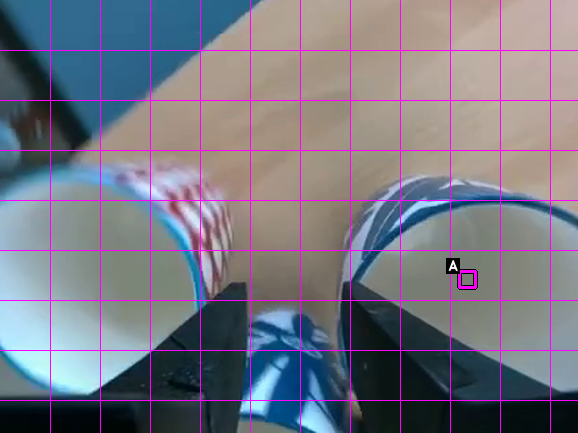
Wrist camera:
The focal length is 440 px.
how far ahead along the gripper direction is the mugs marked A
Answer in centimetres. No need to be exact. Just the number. 10
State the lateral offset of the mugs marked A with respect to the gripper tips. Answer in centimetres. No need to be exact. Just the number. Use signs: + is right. +9
